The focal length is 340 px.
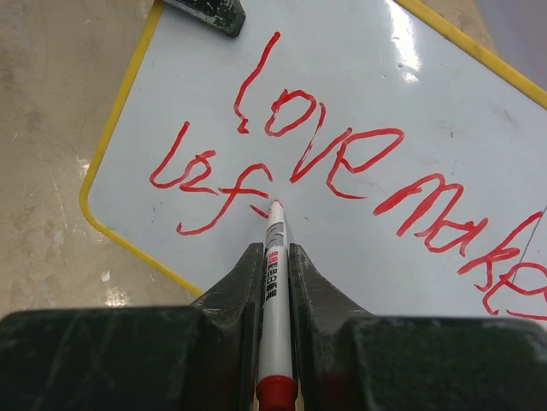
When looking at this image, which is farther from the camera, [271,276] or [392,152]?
[392,152]

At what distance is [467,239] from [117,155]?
202mm

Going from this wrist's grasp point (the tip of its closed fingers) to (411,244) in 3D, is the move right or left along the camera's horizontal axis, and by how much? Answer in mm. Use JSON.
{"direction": "right", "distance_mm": 76}

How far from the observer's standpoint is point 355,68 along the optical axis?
6.41 inches

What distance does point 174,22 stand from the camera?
6.62 inches

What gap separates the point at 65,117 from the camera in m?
0.354

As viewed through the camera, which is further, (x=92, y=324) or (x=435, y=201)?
(x=435, y=201)

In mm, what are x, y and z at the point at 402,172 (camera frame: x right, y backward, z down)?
(66, -180, -21)

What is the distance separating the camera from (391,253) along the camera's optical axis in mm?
194

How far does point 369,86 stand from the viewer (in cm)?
16.4

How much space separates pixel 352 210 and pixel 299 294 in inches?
4.20

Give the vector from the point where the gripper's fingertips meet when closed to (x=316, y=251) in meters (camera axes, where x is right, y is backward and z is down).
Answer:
(0.023, -0.048, 0.006)

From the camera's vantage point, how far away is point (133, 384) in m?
0.030

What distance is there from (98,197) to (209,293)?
15.1 centimetres

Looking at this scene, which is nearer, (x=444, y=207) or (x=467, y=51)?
(x=467, y=51)

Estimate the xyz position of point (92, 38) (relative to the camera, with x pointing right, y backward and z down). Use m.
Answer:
(-0.216, -0.382, -0.199)

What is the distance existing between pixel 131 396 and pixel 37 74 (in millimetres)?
444

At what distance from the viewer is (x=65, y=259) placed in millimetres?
322

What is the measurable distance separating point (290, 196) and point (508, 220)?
117 mm

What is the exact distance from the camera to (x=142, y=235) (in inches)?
8.10

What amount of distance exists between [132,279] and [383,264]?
24.9 cm

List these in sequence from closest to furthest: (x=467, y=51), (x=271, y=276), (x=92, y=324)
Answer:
(x=92, y=324)
(x=271, y=276)
(x=467, y=51)

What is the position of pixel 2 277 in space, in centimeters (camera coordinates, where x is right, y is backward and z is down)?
(-25.8, -30.8, 6.2)

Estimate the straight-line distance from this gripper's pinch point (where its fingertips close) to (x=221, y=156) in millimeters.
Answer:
66

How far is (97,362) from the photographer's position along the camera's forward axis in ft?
0.100

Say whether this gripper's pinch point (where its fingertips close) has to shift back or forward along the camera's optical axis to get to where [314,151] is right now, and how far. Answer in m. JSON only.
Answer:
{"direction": "forward", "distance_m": 0.031}

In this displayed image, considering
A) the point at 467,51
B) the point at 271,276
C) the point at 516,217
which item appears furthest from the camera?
the point at 516,217
